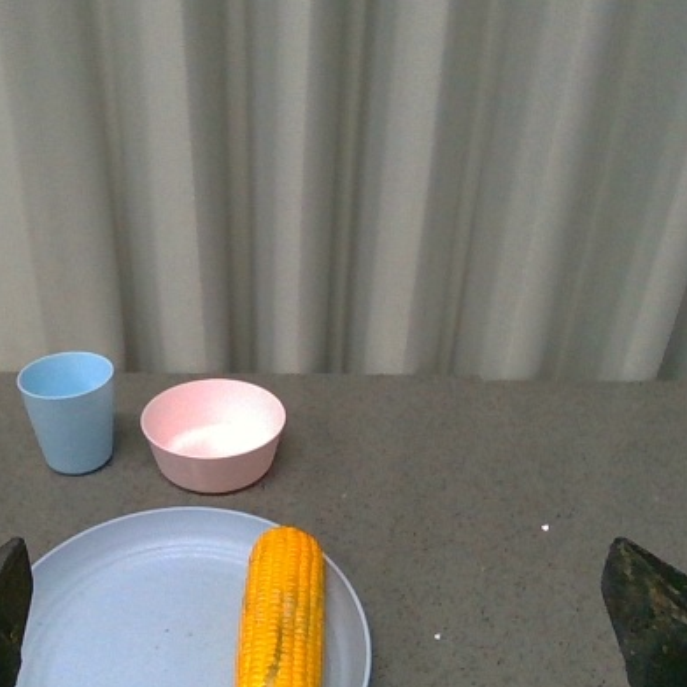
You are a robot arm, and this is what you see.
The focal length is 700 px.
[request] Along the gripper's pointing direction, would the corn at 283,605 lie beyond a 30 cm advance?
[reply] No
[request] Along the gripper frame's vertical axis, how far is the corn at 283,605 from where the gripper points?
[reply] 23.1 cm down
